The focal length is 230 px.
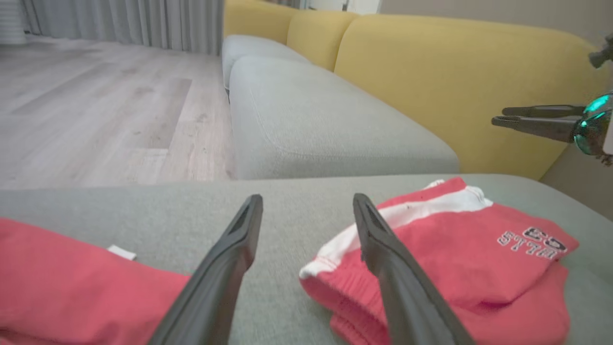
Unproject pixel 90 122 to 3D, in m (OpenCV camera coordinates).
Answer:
(-0.974, -0.276, 1.016)

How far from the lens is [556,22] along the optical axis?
685mm

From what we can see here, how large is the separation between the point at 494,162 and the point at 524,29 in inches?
13.69

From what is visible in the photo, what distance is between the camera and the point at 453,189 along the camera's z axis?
33.0 cm

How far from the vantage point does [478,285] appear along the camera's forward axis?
0.17 m

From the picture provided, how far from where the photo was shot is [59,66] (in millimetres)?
1548

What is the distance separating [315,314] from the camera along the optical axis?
0.511ft

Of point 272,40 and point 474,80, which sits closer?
point 474,80

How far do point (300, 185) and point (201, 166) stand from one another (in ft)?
2.44

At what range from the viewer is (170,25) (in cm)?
257.0

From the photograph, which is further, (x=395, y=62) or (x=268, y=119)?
(x=395, y=62)

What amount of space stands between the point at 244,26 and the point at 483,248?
2.58 meters

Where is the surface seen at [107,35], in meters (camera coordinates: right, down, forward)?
(-2.189, -1.631, 2.440)

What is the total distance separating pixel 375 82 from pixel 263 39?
4.734 feet

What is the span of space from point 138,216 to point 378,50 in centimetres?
114.7

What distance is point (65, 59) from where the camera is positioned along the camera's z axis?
5.554 ft

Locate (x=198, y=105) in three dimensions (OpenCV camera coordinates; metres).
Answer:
(-0.664, -0.478, 1.418)

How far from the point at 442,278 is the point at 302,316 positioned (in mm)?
106

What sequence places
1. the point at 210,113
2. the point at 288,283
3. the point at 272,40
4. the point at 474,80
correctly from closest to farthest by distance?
the point at 288,283 < the point at 474,80 < the point at 210,113 < the point at 272,40

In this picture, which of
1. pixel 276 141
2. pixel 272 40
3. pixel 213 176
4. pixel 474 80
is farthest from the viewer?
pixel 272 40

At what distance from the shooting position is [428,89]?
2.572ft

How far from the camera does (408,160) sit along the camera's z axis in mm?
565

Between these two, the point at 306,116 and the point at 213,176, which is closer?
the point at 306,116
